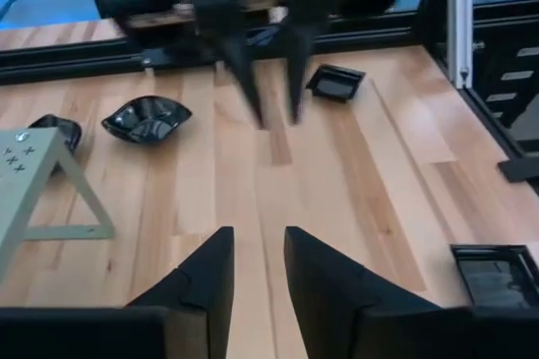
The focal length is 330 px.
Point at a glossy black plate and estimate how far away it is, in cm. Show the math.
Location: (148, 118)
Edge pixels: (121, 138), (173, 101)
Size in pixels = sqrt((173 - 121)**2 + (138 - 101)**2) = 64 px
Real size ~ 7.9 cm
Depth = focal length * real size / size in pixels = 330 * 7.9 / 64 = 40.7 cm
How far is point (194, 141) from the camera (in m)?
0.406
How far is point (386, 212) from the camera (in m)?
0.325
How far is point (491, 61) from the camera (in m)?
0.512
